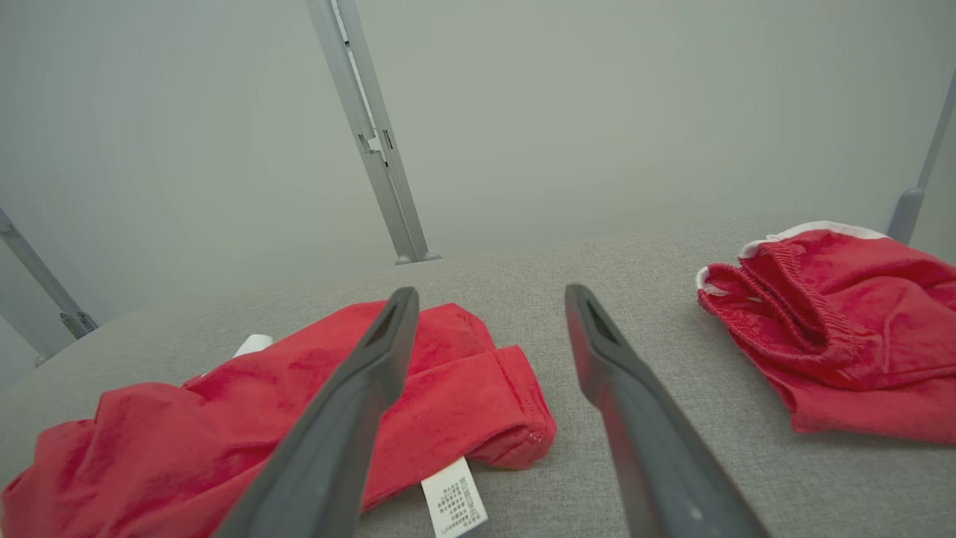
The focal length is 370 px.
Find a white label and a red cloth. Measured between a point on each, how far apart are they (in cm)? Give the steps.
White label: pixel (456, 509), depth ≈ 17.7 cm
Red cloth: pixel (841, 323), depth ≈ 19.2 cm
Gap across the image ≈ 22.5 cm
Depth gap = 19.2 - 17.7 = 1.5 cm
Total distance = √(gap across the image² + depth gap²) = √(22.5² + 1.5²) = 22.5 cm
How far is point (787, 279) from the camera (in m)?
0.223
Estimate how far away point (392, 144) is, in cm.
71.1
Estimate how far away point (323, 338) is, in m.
0.268
